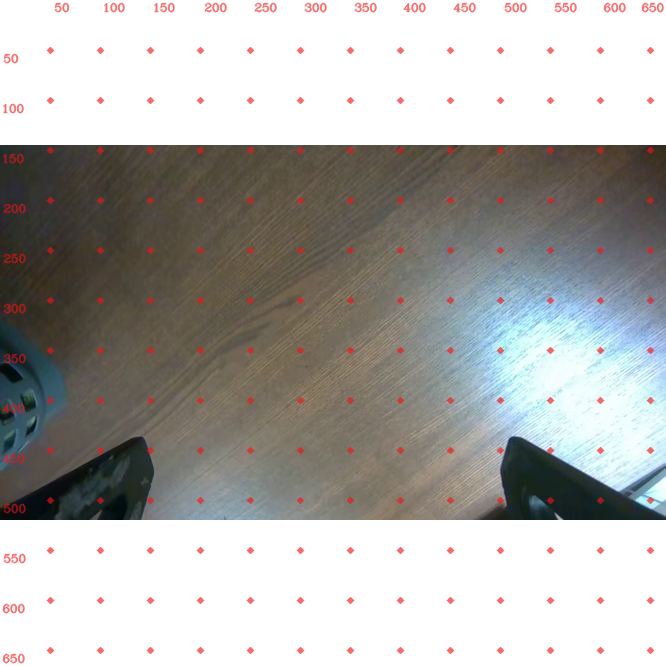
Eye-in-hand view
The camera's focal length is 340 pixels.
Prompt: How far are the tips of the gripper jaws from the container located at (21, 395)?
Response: 33.1 cm

